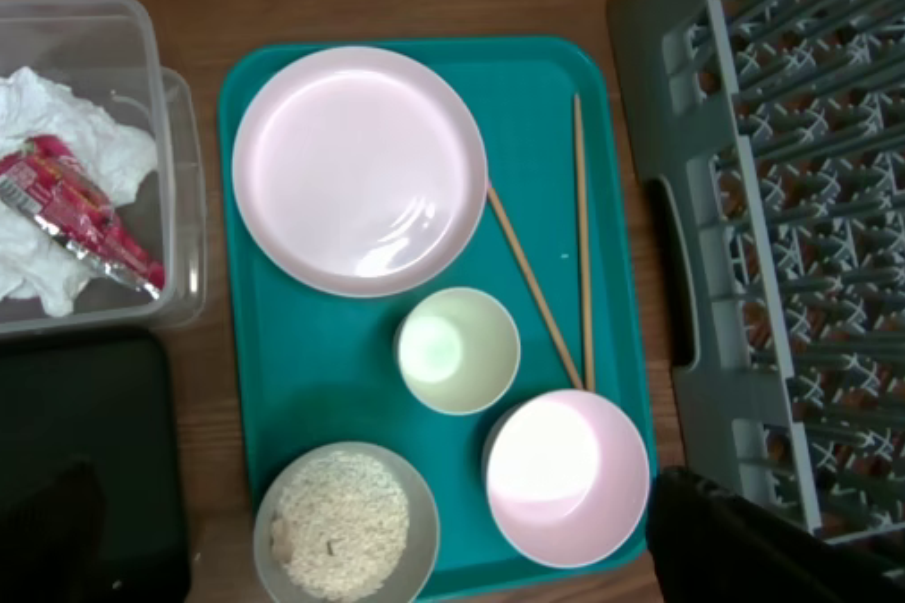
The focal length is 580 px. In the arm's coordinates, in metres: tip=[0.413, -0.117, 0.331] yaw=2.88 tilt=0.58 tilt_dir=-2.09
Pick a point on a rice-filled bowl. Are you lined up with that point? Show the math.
Rice-filled bowl: pixel (347, 525)
Going straight down, the gripper lands at: (300, 375)
Error right in the image ≈ 0.035 m
Error up in the image ≈ -0.103 m
Image right, in the arm's axes = (cos(yaw), sin(yaw)) = (cos(2.88), sin(2.88)) = (-0.966, 0.259)
Image up, in the arm's axes = (-sin(yaw), cos(yaw)) = (-0.259, -0.966)
Move = error right · image right + error up · image up = 0.035 · (-0.966, 0.259) + (-0.103) · (-0.259, -0.966) = (-0.007, 0.109) m
Target = tip + move = (0.413, -0.117) + (-0.007, 0.109) = (0.406, -0.008) m
Distance to move = √((-0.007)² + 0.109²) = 0.109 m
Lined up (within 0.02 m)? 0.109 ≥ 0.02, so no
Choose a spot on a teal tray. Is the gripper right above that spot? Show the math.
Teal tray: pixel (328, 396)
Going straight down, the gripper lands at: (300, 375)
Error right in the image ≈ 0.021 m
Error up in the image ≈ -0.015 m
Image right, in the arm's axes = (cos(yaw), sin(yaw)) = (cos(2.88), sin(2.88)) = (-0.966, 0.259)
Image up, in the arm's axes = (-sin(yaw), cos(yaw)) = (-0.259, -0.966)
Move = error right · image right + error up · image up = 0.021 · (-0.966, 0.259) + (-0.015) · (-0.259, -0.966) = (-0.016, 0.020) m
Target = tip + move = (0.413, -0.117) + (-0.016, 0.020) = (0.397, -0.097) m
Distance to move = √((-0.016)² + 0.020²) = 0.026 m
Lined up (within 0.02 m)? 0.026 ≥ 0.02, so no
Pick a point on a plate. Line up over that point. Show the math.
Plate: pixel (360, 165)
Going straight down, the gripper lands at: (300, 375)
Error right in the image ≈ 0.040 m
Error up in the image ≈ 0.155 m
Image right, in the arm's axes = (cos(yaw), sin(yaw)) = (cos(2.88), sin(2.88)) = (-0.966, 0.259)
Image up, in the arm's axes = (-sin(yaw), cos(yaw)) = (-0.259, -0.966)
Move = error right · image right + error up · image up = 0.040 · (-0.966, 0.259) + 0.155 · (-0.259, -0.966) = (-0.079, -0.139) m
Target = tip + move = (0.413, -0.117) + (-0.079, -0.139) = (0.334, -0.256) m
Distance to move = √((-0.079)² + (-0.139)²) = 0.160 m
Lined up before moving (within 0.02 m)? 0.160 ≥ 0.02, so no
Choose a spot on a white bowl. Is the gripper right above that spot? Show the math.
White bowl: pixel (566, 453)
Going straight down, the gripper lands at: (300, 375)
Error right in the image ≈ 0.202 m
Error up in the image ≈ -0.059 m
Image right, in the arm's axes = (cos(yaw), sin(yaw)) = (cos(2.88), sin(2.88)) = (-0.966, 0.259)
Image up, in the arm's axes = (-sin(yaw), cos(yaw)) = (-0.259, -0.966)
Move = error right · image right + error up · image up = 0.202 · (-0.966, 0.259) + (-0.059) · (-0.259, -0.966) = (-0.180, 0.109) m
Target = tip + move = (0.413, -0.117) + (-0.180, 0.109) = (0.233, -0.008) m
Distance to move = √((-0.180)² + 0.109²) = 0.210 m
Lined up (within 0.02 m)? 0.210 ≥ 0.02, so no
